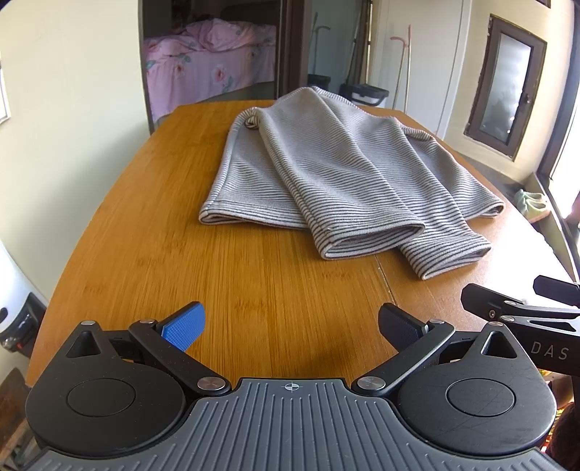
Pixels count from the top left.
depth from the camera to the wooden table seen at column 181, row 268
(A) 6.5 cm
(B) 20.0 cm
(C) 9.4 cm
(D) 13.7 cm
(B) 20.0 cm
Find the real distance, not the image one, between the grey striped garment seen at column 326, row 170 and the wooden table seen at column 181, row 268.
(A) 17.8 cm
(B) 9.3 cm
(A) 17.8 cm
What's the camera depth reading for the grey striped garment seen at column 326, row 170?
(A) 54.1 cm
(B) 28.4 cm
(B) 28.4 cm
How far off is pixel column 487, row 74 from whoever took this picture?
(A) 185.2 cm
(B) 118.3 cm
(B) 118.3 cm
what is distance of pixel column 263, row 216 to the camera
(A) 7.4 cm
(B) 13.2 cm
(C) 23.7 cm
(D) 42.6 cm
(C) 23.7 cm
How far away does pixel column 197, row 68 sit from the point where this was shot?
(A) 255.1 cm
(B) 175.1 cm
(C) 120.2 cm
(C) 120.2 cm
